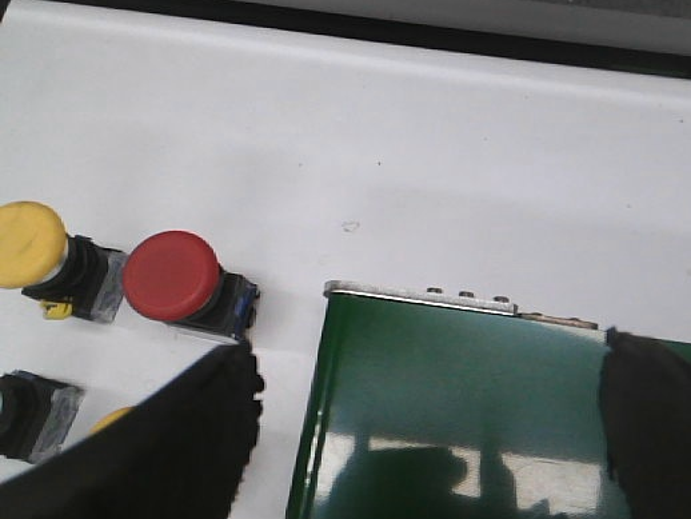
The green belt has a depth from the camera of 26 cm.
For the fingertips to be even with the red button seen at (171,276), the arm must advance 15 cm.
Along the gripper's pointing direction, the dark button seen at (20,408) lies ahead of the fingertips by 14 cm.
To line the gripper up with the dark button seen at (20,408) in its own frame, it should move 17 cm left and 9 cm down.
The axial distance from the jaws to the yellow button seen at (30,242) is 16 cm.
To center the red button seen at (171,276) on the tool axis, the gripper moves 10 cm left and 4 cm down.
